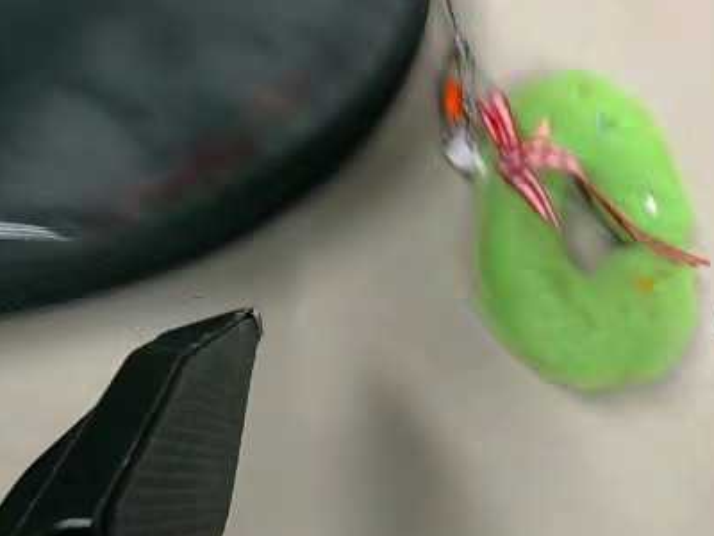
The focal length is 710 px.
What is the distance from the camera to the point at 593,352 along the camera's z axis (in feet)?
0.516

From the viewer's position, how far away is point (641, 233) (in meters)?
0.169

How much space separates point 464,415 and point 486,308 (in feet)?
0.084

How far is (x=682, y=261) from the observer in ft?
0.562

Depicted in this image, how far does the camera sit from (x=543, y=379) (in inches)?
6.27

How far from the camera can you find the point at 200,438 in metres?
0.080

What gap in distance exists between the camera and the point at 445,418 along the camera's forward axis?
0.149m

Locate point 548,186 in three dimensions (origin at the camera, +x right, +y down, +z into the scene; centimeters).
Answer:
(4.7, -2.0, 16.8)

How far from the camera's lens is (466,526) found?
14.0 cm

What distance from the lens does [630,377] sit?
16.0 centimetres

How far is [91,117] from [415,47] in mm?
75

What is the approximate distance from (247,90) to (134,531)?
108mm

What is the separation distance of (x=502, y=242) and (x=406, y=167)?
3.1 centimetres

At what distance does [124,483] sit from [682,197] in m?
0.164

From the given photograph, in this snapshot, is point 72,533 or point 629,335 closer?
point 72,533

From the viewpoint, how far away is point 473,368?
15.6cm

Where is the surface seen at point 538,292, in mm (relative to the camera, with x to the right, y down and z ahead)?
(42, 6, 158)

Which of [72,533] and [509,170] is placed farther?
[509,170]

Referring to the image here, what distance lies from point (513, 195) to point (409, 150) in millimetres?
29

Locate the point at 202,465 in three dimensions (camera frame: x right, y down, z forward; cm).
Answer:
(-1.7, 2.2, 8.0)

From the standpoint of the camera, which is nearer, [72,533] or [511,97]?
[72,533]
